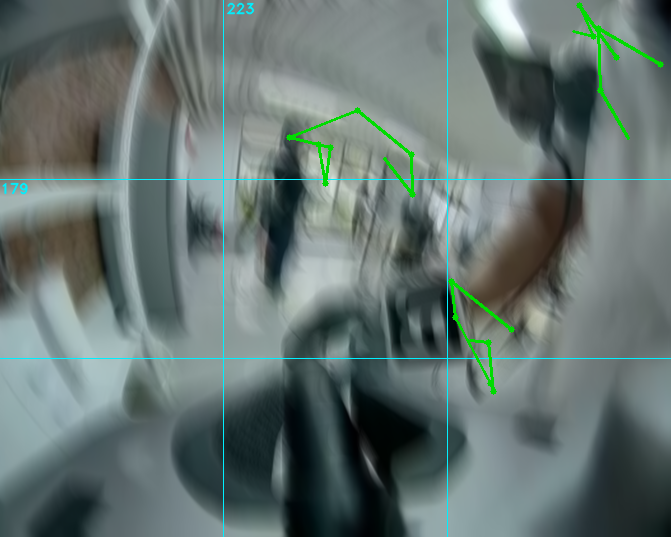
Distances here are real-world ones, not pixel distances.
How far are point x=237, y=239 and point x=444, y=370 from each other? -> 14.4 feet.
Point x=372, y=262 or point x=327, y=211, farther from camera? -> Point x=327, y=211.
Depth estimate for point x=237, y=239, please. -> 12.6 feet.
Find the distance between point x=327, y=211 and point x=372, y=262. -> 6.4 feet.
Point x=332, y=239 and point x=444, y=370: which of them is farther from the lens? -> Point x=332, y=239.
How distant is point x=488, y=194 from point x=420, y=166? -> 8.2 feet.
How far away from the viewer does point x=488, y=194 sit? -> 17.4 feet.
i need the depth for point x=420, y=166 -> 17.4 feet.
